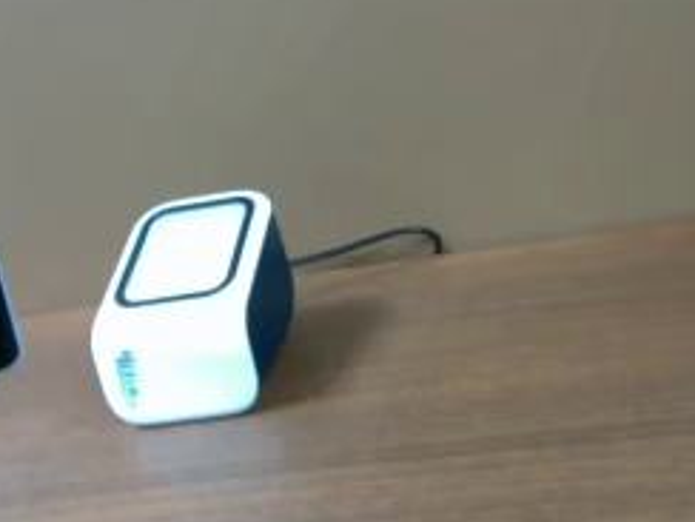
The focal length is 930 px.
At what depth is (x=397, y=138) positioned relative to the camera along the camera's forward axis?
0.624m

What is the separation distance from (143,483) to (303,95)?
269 millimetres

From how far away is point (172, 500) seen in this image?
18.46 inches

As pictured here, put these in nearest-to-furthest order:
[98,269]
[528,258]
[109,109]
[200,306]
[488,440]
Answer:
1. [488,440]
2. [200,306]
3. [528,258]
4. [109,109]
5. [98,269]

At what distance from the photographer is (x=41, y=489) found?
513mm

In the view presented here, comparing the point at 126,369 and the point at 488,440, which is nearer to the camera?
the point at 488,440

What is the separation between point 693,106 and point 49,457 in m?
0.433

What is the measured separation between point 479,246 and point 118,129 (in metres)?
0.259

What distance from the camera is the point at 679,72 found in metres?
0.558

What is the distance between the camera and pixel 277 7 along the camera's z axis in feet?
1.981

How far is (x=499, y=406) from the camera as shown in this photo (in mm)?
460

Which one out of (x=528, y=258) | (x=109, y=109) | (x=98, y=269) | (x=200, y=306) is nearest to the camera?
(x=200, y=306)

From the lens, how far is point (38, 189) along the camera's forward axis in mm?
706

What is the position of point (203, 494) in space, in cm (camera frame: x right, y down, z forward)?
(-6.7, 11.3, 46.6)

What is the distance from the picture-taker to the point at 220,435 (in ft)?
1.679

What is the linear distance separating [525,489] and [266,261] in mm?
219

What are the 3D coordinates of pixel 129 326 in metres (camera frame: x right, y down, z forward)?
(-0.112, 0.035, 0.523)

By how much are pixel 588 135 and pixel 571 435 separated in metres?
0.243

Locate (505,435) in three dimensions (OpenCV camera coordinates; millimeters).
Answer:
(76, 83, 436)

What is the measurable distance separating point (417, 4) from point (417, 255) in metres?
0.173

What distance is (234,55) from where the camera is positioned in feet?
2.053

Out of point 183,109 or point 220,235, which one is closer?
point 220,235
